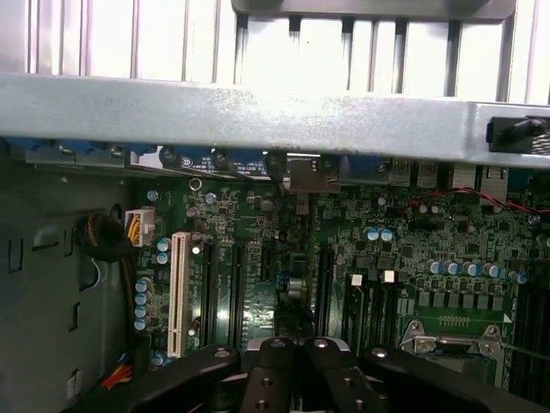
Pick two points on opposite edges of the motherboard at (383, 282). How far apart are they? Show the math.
True span ≈ 27.3 cm
Endpoints: (139, 268), (520, 290)
Span in pixels = sqrt((520 - 139)^2 + (290 - 268)^2) = 382 px
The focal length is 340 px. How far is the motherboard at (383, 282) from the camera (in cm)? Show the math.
Distance from the camera = focal length * true span / span in pixels = 340 * 27.3 / 382 = 24.3 cm
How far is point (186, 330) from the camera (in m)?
0.24
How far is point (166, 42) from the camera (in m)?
0.25
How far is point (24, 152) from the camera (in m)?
0.13
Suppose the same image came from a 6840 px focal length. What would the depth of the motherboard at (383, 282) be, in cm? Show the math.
Distance from the camera = focal length * true span / span in pixels = 6840 * 27.3 / 382 = 488.8 cm
